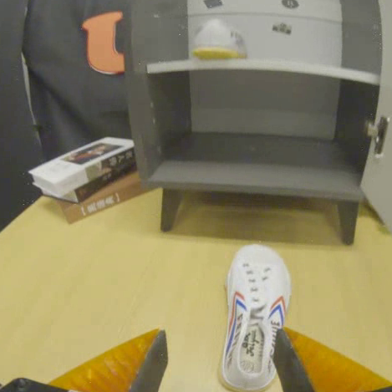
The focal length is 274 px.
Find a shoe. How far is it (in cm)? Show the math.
Position in the image: (255, 317)
Endpoints: (228, 317), (285, 321)
Size in the image = sqrt((285 - 228)**2 + (321 - 317)**2) = 57 px
True size ~ 6.6 cm
Distance = focal length * true size / size in the image = 274 * 6.6 / 57 = 31.7 cm
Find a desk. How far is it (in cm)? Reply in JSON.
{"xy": [69, 292], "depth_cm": 36.6}
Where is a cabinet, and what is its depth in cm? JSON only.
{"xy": [253, 91], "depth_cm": 54.7}
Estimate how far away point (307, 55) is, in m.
0.465
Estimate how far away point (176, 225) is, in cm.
49.8
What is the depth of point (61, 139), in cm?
79.8
